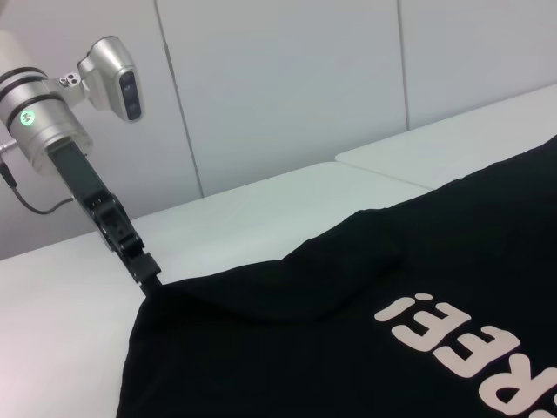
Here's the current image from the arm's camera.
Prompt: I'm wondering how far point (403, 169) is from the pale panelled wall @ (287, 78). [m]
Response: 0.252

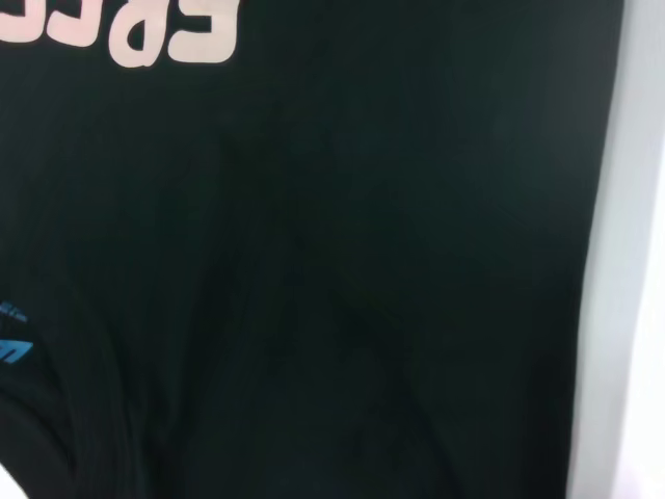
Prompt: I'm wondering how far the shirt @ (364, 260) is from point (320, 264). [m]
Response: 0.018

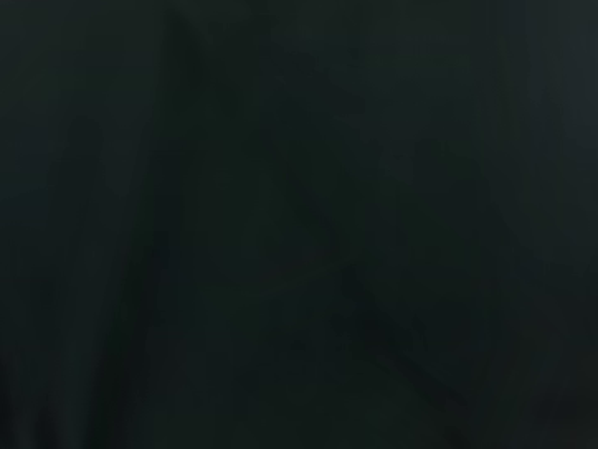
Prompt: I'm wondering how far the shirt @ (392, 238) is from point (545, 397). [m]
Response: 0.046

